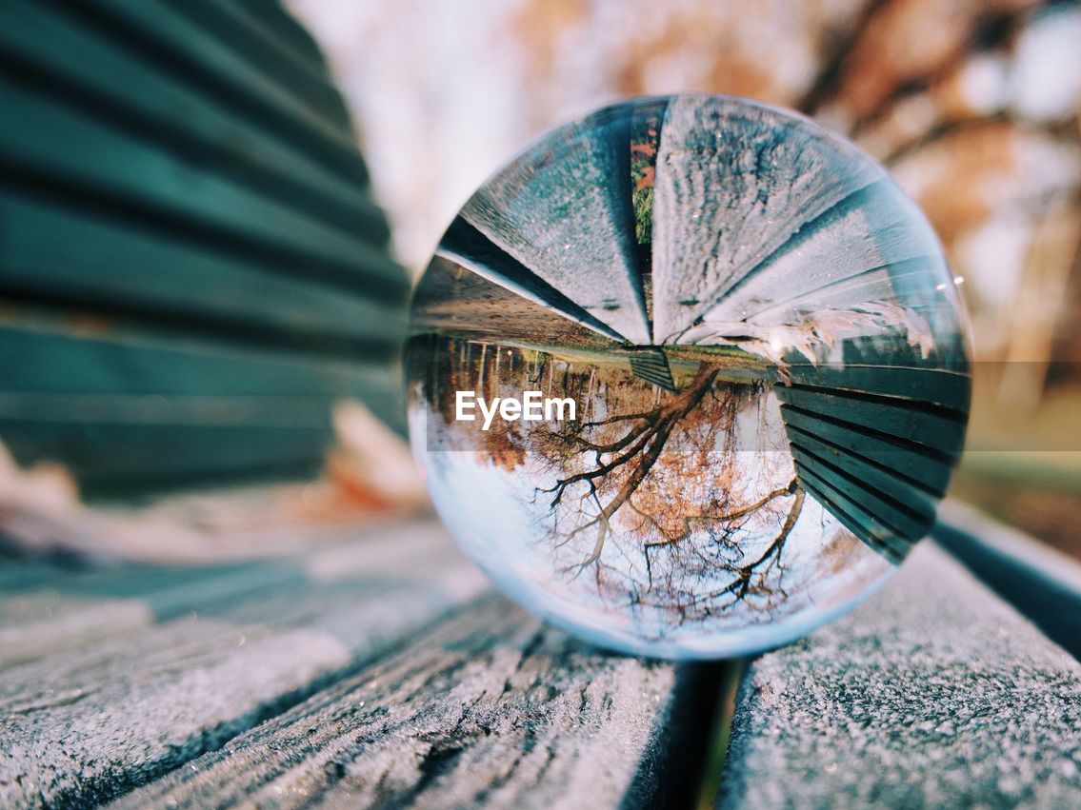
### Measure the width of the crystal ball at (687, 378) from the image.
around 80 mm

